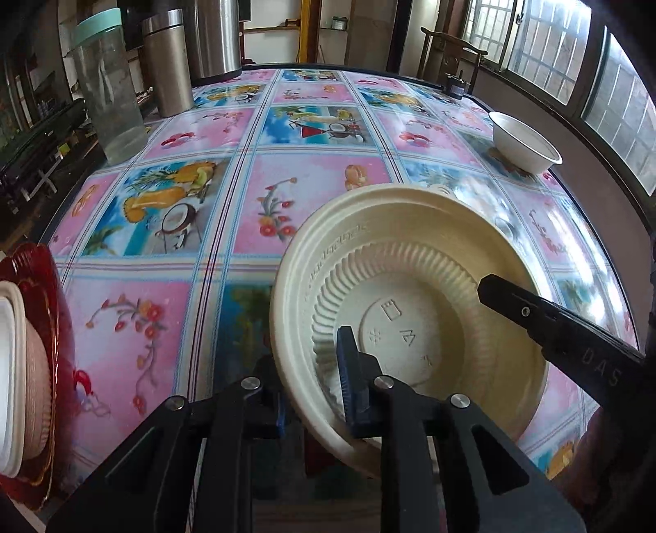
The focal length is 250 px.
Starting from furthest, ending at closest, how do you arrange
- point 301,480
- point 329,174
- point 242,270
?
1. point 329,174
2. point 242,270
3. point 301,480

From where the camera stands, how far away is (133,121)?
21.5 centimetres

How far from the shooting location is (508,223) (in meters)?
0.205

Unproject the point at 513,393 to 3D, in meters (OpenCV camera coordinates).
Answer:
(0.105, 0.066, 0.091)

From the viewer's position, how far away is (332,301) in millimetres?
133

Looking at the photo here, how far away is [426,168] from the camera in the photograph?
0.780 ft

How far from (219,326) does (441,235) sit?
142 mm

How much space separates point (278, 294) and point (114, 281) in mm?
145

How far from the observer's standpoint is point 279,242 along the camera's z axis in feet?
0.559

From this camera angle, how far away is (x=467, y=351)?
0.130 meters

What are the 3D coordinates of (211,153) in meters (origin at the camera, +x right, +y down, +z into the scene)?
(-0.110, -0.123, 0.234)

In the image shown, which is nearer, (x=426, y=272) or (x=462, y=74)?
(x=426, y=272)

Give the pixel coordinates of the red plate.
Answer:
[41, 312]

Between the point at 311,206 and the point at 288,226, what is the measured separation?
2.8cm

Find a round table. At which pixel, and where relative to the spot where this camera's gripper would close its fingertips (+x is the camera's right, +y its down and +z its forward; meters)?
(312,193), offset (-0.002, -0.096, 0.070)

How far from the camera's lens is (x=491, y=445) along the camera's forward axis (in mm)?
44

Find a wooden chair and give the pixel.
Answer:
[451, 53]

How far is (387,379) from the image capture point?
0.077m

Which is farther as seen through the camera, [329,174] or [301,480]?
[329,174]

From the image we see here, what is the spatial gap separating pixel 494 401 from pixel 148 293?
22.1cm
